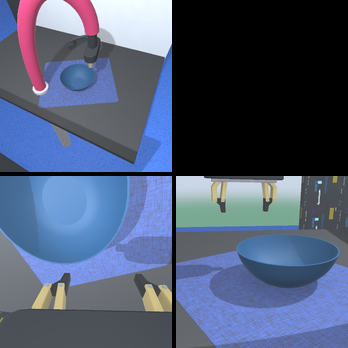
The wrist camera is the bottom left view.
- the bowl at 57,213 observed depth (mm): 200
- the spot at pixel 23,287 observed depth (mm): 320
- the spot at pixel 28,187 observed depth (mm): 173
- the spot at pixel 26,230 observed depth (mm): 188
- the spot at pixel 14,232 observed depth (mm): 174
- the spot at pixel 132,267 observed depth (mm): 271
